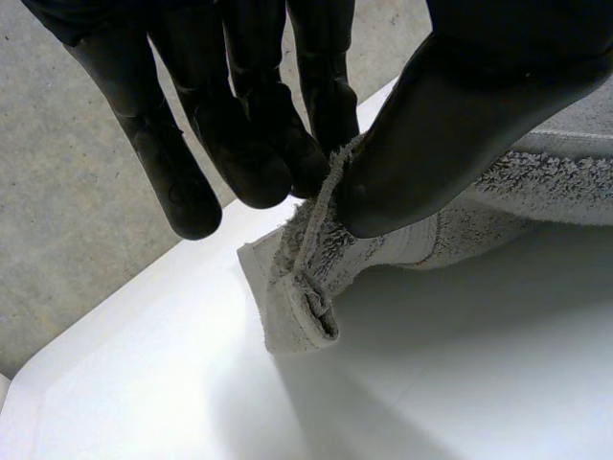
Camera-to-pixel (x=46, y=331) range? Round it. ~59 centimeters.
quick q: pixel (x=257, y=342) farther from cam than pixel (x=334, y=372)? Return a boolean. True
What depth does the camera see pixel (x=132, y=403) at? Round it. ~35 centimeters.
